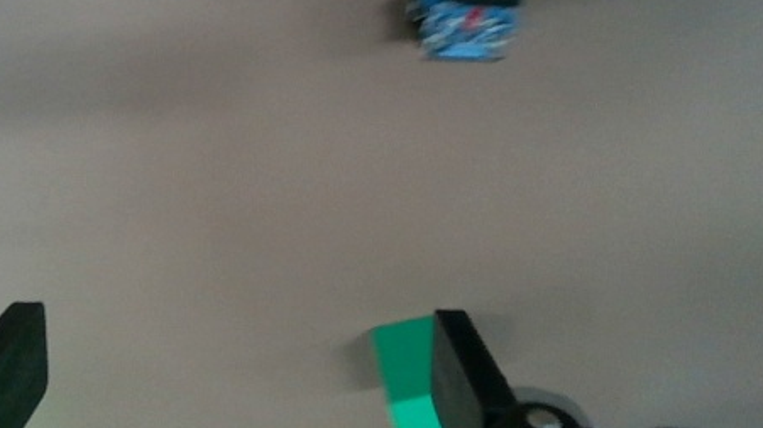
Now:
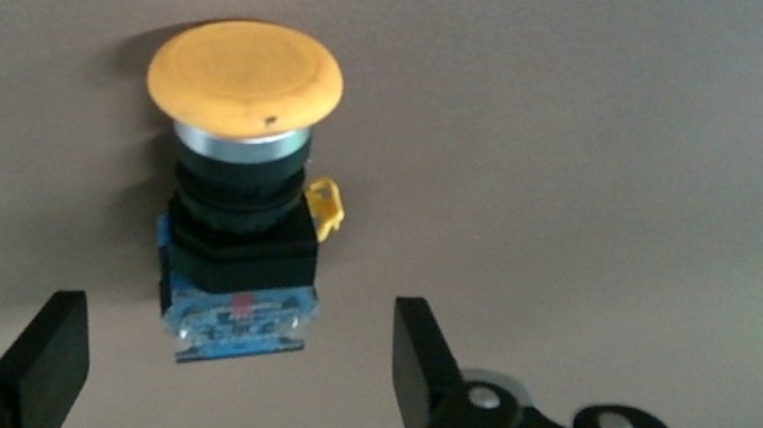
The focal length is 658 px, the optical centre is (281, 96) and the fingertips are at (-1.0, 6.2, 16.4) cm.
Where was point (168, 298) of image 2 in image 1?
[425, 14]
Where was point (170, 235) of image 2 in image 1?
out of view
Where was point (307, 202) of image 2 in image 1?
out of view
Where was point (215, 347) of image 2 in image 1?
[450, 50]
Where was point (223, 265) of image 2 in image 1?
out of view
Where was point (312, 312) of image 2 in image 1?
[513, 30]
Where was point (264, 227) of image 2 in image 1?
out of view
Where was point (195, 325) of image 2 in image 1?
[442, 30]
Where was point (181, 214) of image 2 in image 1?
out of view
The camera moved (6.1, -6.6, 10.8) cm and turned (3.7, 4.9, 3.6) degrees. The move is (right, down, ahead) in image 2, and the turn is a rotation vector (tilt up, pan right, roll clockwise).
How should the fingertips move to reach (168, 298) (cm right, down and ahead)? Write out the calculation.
Match in image 1: (425, 14)
Lens distortion: small
Corrected for the turn = (425, 14) rotated by (-3.7, -4.9, -3.6) degrees = (362, 51)
Disparity in y = 51 - 298 = -247 px
Pixels from centre = 51 - 96 = -45 px
Depth = (focal length * move down - pixels from centre * move ahead) / disparity = (658 * (-6.6) - (-45) * 10.8) / (-247) = (-4342.8 - (-486)) / (-247) = -3856.8 / (-247) = 15.6 cm
Right of the camera = (x - centre x) * depth / focal length = (168 - 281) * 15.6 / 658 = -2.7 cm
Down from the camera = (y - centre y) * depth / focal length = (298 - 96) * 15.6 / 658 = 4.8 cm
From the fingertips = (right, down, depth) - fingertips = (-2.7, 4.8, 15.6) - (-1.0, 6.2, 16.4) = (-1.7, -1.4, -0.8) cm
Between the fingers? maybe
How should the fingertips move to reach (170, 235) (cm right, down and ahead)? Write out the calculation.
Match in image 1: out of view, so can't triangulate
Depth ≈ 15.1 cm
Right of the camera = (x - centre x) * depth / focal length = (170 - 281) * 15.1 / 658 = -2.5 cm
Down from the camera = (y - centre y) * depth / focal length = (235 - 96) * 15.1 / 658 = 3.2 cm
From the fingertips = (right, down, depth) - fingertips = (-2.5, 3.2, 15.1) - (-1.0, 6.2, 16.4) = (-1.5, -3.0, -1.3) cm
Between the fingers? no
